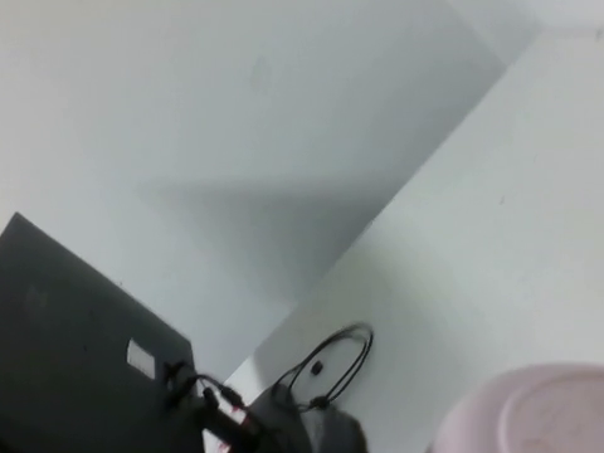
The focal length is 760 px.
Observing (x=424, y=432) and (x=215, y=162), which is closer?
(x=424, y=432)

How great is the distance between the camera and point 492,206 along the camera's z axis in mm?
950

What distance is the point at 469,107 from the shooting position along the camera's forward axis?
4.343 feet

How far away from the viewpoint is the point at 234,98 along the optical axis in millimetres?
1259

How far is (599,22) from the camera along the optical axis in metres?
1.011

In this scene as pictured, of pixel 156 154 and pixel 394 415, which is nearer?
pixel 394 415

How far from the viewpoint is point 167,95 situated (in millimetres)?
1237

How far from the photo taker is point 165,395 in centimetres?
88.8

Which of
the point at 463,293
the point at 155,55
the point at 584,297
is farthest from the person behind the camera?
the point at 155,55

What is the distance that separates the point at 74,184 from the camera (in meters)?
1.265

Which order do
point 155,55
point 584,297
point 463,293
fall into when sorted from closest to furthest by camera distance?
point 584,297 → point 463,293 → point 155,55

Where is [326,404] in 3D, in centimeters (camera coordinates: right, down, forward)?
(3.1, 22.4, 94.8)

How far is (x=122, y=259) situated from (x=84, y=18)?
410 mm

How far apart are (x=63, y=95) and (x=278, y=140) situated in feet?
1.172

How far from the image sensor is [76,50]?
3.901ft

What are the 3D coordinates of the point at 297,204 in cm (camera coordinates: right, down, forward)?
(-0.8, -3.9, 134.2)

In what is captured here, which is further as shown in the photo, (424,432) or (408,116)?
(408,116)

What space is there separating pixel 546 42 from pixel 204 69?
51.6cm

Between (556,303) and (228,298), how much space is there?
0.749 m

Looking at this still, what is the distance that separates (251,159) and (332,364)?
0.437 metres

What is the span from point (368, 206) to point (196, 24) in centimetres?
43.0

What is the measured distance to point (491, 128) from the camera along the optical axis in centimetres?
108.1

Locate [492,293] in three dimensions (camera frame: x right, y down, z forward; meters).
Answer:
(0.206, 0.073, 0.835)
